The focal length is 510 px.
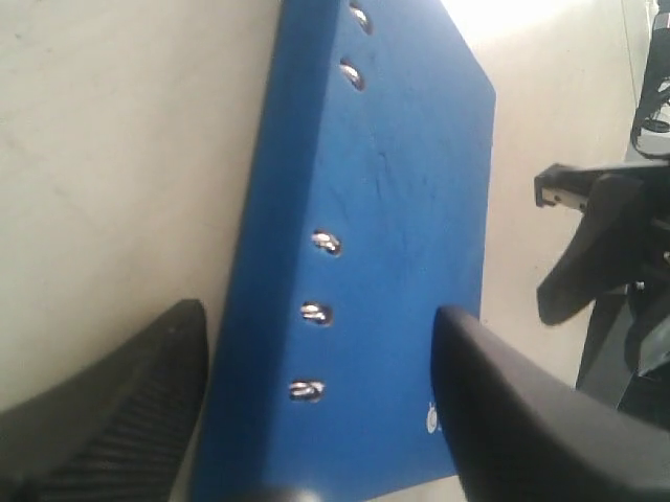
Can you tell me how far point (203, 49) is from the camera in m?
0.140

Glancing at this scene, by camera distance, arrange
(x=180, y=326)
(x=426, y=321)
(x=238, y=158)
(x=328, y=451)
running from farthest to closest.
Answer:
(x=426, y=321), (x=238, y=158), (x=328, y=451), (x=180, y=326)

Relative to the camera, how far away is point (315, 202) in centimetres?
13.1

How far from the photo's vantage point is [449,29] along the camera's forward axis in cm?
20.8

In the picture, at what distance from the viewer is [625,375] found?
0.529 m

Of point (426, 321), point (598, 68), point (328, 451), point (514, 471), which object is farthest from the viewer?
point (598, 68)

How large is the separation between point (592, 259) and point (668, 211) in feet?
0.133

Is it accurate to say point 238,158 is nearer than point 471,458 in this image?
No

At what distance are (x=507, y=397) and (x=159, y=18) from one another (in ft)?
0.385

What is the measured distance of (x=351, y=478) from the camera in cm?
13.3

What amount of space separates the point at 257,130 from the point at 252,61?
2.1 centimetres

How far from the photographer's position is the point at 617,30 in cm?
65.7

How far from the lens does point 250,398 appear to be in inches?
4.64

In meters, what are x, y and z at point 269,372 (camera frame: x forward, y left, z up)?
(0.117, 0.014, -0.033)

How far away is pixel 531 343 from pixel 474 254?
0.164 metres

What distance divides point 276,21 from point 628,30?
74.6cm

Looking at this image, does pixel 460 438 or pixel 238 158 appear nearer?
pixel 460 438

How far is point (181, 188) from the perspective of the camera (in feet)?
0.434

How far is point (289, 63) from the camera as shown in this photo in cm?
15.3

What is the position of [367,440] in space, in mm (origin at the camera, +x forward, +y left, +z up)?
(141, -10, -58)

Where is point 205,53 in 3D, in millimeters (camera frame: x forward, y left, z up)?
(141, 35, 47)

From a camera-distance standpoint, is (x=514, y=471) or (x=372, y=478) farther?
(x=372, y=478)
